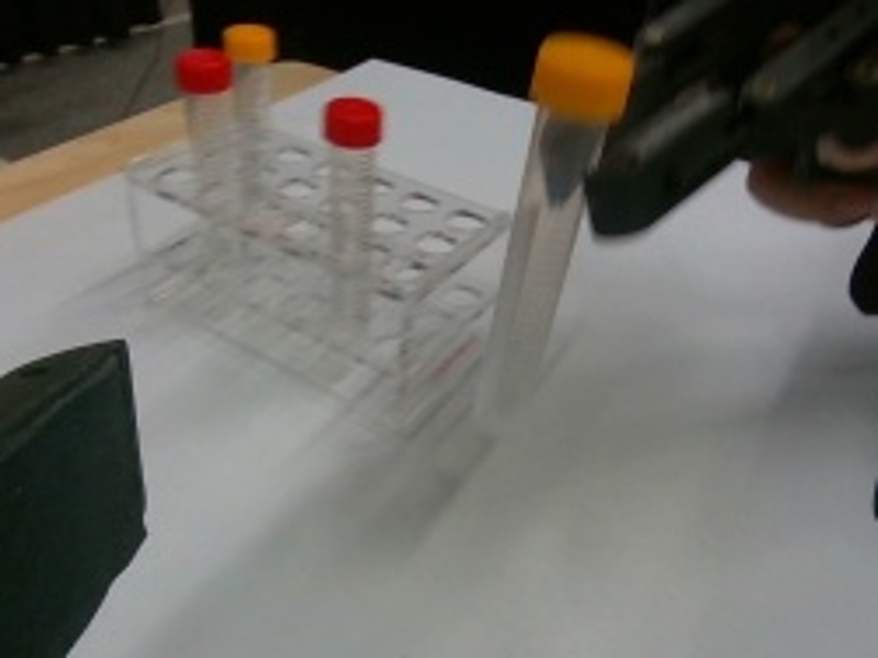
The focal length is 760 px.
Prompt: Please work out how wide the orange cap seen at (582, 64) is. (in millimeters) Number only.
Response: 20

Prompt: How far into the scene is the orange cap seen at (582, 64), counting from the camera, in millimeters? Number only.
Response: 160

